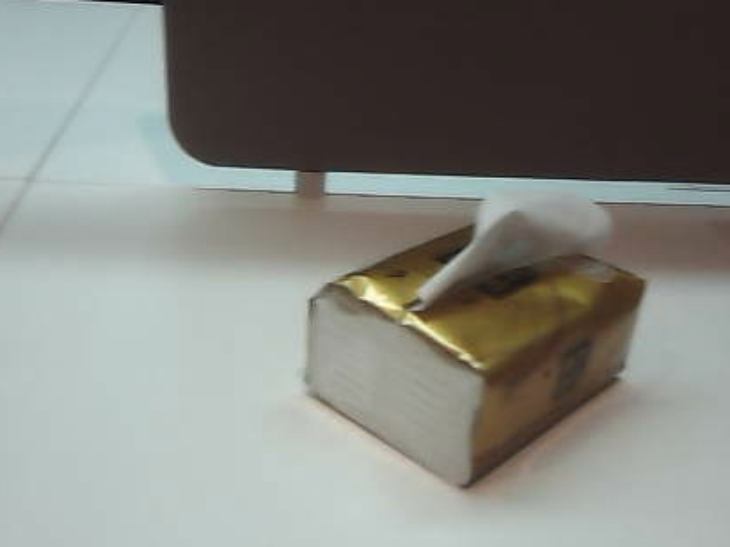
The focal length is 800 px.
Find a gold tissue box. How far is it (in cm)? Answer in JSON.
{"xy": [457, 380], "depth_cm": 31.8}
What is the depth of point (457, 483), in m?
0.34
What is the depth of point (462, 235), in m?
0.40
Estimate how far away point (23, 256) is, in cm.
48.5
